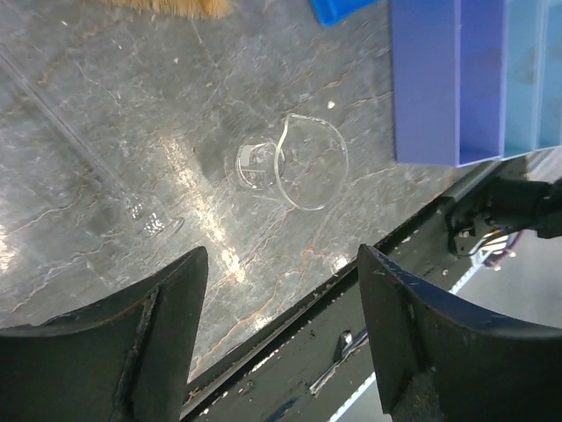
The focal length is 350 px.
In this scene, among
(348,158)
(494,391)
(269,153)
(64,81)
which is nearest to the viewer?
(494,391)

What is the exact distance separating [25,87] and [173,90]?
0.08 metres

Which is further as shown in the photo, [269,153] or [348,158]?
[348,158]

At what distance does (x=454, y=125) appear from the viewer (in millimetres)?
291

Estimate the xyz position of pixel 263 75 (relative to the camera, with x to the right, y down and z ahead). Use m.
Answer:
(-0.017, -0.105, 0.263)

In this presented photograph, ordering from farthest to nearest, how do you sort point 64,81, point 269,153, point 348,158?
1. point 348,158
2. point 269,153
3. point 64,81

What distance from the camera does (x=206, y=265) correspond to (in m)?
0.15

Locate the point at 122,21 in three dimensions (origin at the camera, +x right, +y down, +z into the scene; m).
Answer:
(-0.099, -0.116, 0.206)

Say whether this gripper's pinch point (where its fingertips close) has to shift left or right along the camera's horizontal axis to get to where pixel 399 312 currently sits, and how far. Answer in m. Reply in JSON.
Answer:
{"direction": "right", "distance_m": 0.032}

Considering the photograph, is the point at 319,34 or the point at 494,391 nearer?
the point at 494,391

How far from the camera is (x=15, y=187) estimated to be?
0.19m

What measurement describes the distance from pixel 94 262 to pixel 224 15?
0.18m

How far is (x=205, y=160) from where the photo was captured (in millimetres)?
247

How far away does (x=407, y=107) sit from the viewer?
1.083 feet

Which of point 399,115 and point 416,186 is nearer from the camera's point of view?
point 399,115

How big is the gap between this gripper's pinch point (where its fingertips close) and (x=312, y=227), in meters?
0.16

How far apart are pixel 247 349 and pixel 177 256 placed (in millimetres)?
107

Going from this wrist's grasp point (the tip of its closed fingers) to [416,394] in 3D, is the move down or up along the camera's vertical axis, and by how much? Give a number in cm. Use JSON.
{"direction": "down", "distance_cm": 2.5}

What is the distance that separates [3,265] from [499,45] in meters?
0.42

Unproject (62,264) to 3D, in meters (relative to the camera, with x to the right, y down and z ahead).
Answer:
(-0.135, 0.031, 0.207)

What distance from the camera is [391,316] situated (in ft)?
0.33

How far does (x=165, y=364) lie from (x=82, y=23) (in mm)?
199

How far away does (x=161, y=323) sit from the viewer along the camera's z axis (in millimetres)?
94

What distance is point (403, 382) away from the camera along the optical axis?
9.1cm

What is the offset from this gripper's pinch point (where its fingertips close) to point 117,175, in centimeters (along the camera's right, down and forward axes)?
(-10.5, -4.2, 6.8)

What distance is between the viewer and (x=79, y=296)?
215mm
